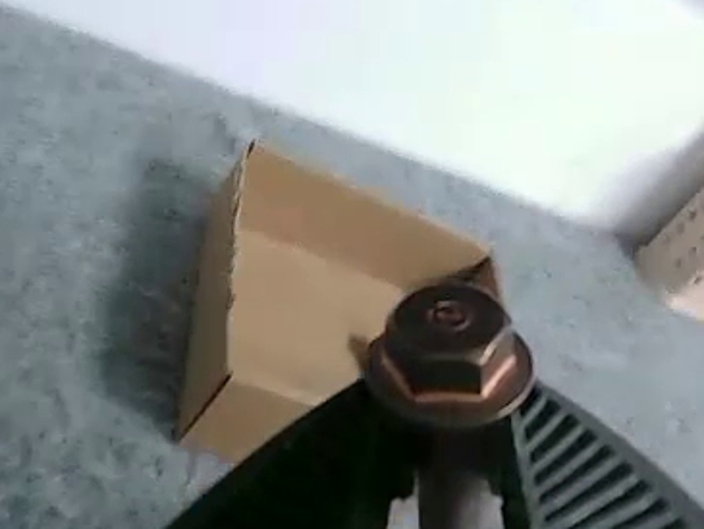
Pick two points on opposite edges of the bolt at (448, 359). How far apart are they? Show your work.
Actual size ≈ 2.0 cm
Edge pixels: (379, 399), (509, 324)
Size in pixels = √((509 − 379)² + (399 − 324)²) = 150 px
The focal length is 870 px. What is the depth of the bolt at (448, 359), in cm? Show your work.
Depth = focal length × actual size / size in pixels = 870 × 2.0 / 150 = 11.6 cm
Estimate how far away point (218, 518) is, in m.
0.095
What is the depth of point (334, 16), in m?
0.532
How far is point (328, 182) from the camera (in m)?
0.456
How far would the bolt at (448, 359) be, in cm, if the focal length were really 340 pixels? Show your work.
Depth = focal length × actual size / size in pixels = 340 × 2.0 / 150 = 4.5 cm
